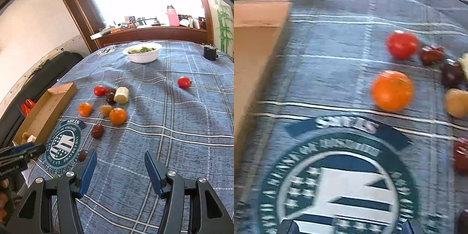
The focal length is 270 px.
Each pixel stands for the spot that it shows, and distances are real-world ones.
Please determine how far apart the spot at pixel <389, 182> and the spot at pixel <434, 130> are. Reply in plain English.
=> The 3D distance between the spot at pixel <389, 182> and the spot at pixel <434, 130> comes to 3 in.
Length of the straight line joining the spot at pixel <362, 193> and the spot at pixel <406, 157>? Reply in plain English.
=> As the crow flies, the spot at pixel <362, 193> to the spot at pixel <406, 157> is 2 in.
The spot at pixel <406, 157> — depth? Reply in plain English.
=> Relative to the camera, the spot at pixel <406, 157> sits at a depth of 8 in.
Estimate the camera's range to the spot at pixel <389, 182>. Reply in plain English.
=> The camera sees the spot at pixel <389, 182> at a depth of 8 in.
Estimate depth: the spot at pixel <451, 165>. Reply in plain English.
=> The camera's distance to the spot at pixel <451, 165> comes out to 8 in.
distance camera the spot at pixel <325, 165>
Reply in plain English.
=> The z-distance from the camera to the spot at pixel <325, 165> is 8 in.
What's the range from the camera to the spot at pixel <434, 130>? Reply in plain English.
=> Measured from the camera, the spot at pixel <434, 130> is 9 in away.
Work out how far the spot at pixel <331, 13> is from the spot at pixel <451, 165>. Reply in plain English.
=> Taking depth into account, the spot at pixel <331, 13> and the spot at pixel <451, 165> are 10 in apart.
